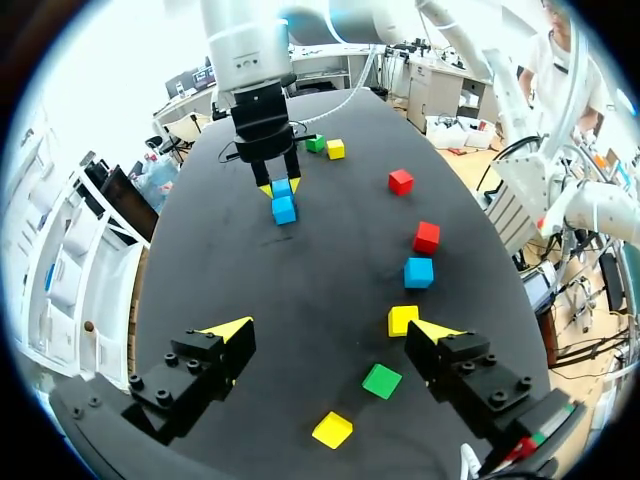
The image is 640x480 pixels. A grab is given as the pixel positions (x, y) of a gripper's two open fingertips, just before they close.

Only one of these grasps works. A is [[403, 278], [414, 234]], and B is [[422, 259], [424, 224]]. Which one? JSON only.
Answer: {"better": "B", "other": "finger_hits_object"}

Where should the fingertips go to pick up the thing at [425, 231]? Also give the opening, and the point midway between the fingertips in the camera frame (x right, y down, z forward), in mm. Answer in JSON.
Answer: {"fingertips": [[407, 236], [440, 246]], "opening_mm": 53, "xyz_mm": [137, -5, 285]}

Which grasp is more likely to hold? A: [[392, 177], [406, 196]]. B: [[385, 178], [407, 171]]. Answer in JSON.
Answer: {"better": "A", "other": "slips"}

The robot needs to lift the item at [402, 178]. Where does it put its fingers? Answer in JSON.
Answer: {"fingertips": [[390, 195], [416, 186]]}

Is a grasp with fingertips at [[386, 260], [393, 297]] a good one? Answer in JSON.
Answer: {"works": false, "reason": "misses"}

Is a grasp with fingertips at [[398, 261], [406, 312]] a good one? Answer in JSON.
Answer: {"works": false, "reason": "blocked"}

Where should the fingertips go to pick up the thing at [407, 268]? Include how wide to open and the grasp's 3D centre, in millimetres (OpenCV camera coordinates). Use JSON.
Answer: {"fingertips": [[396, 276], [434, 277]], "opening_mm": 54, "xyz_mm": [113, 43, 258]}

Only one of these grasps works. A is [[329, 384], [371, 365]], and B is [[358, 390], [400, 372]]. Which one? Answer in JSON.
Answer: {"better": "B", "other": "finger_hits_object"}

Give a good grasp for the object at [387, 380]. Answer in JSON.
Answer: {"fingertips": [[360, 368], [398, 390]]}

